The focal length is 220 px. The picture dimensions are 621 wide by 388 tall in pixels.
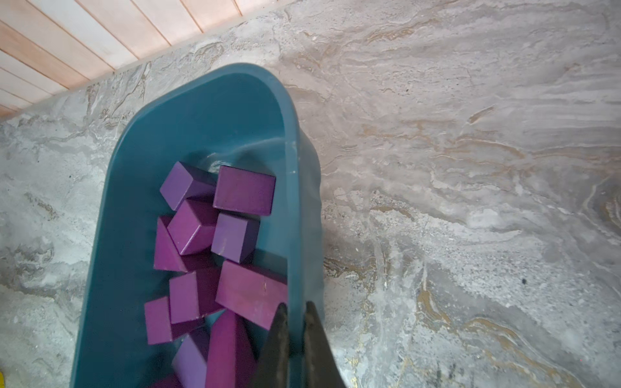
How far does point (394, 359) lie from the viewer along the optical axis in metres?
0.188

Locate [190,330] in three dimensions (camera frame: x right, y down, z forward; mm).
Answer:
(-82, 100, 166)

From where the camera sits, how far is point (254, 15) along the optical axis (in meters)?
0.326

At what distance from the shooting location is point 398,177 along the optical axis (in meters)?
0.217

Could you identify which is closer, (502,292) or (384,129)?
(502,292)

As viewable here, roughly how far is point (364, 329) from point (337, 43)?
0.299 meters

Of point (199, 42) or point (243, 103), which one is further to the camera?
point (199, 42)

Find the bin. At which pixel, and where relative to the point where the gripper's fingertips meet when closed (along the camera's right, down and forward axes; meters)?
[208, 110], offset (-0.065, -0.105, 0.063)

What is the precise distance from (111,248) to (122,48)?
1.353ft

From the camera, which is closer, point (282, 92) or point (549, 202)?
point (282, 92)

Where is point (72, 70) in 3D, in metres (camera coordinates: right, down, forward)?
(-0.453, -0.226, 0.436)

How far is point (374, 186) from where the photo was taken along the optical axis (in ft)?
0.730

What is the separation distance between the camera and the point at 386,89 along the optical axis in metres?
0.240

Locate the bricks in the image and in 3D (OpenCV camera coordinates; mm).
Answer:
[243, 191], at (-41, 0, 163)

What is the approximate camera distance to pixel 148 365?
0.166 metres

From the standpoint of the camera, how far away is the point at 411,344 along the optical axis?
0.613 ft

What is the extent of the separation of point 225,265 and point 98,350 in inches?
3.77

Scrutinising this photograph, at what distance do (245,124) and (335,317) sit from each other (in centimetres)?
18.4

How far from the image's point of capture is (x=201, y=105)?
0.506ft
